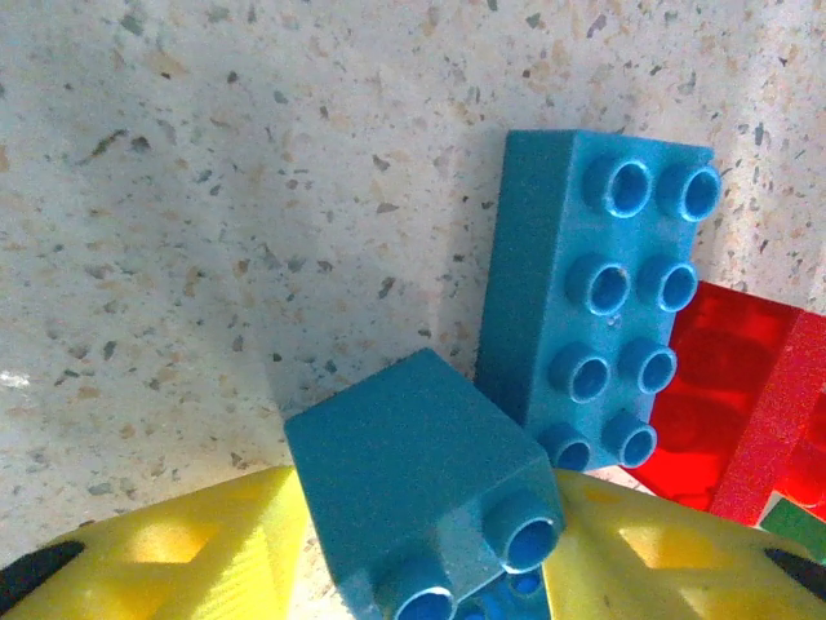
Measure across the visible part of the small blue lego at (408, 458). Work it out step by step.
Real span ≈ 3.9 cm
Edges: (367, 379), (476, 589)
Span in pixels = √((476 − 367)² + (589 − 379)²) = 237 px
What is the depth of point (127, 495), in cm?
8.5
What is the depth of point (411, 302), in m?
0.095
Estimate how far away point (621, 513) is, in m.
0.072
